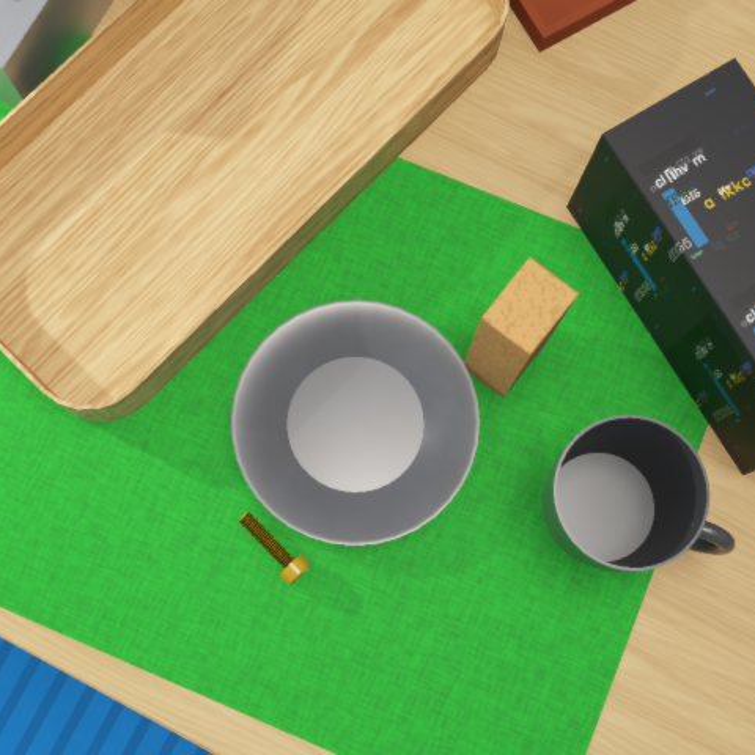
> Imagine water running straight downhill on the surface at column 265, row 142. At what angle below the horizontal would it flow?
0 deg
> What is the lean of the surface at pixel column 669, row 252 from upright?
0 deg
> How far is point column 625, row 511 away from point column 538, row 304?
7 in
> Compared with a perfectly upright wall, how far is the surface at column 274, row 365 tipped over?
67 deg
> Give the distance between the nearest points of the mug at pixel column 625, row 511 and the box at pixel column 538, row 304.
2 in
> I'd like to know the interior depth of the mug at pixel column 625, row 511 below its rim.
4 in
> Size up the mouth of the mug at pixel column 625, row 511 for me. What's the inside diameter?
3 in
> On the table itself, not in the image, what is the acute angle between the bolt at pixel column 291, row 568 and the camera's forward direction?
47 deg
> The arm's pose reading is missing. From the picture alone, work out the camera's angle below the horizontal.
79 deg
